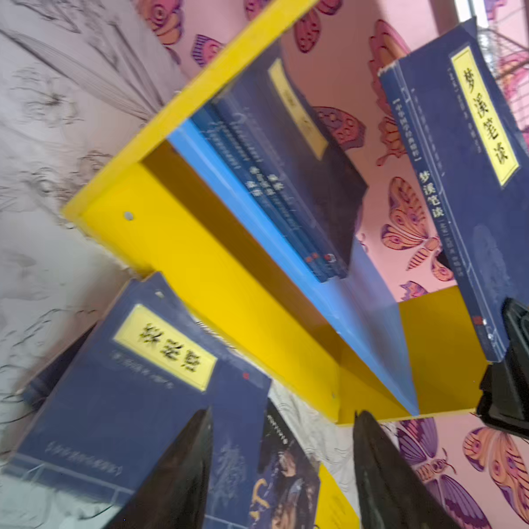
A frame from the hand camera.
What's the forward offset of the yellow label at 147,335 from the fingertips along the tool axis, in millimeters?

About 133 millimeters.

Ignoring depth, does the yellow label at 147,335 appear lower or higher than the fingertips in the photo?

In the photo, the yellow label at 147,335 appears higher than the fingertips.

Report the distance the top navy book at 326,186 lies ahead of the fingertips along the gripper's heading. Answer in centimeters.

Roughly 23 centimeters.

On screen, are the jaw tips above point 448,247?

No.

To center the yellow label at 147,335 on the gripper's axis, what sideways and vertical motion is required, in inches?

Shift 4 inches to the left and 3 inches down.

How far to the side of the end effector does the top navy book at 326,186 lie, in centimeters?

5 centimeters to the right, approximately.

